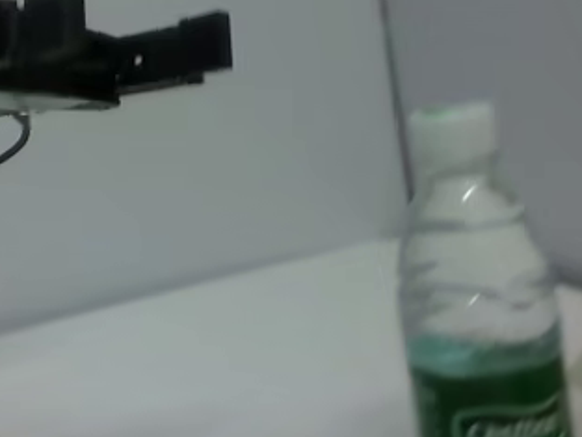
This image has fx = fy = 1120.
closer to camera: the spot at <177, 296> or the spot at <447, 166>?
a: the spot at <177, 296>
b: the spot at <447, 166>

b: the spot at <447, 166>

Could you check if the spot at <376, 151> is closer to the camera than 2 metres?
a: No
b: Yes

b: Yes

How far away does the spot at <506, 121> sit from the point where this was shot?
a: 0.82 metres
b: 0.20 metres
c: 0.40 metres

a: 0.82 metres

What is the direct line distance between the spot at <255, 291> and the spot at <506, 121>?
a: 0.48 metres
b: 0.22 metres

b: 0.22 metres

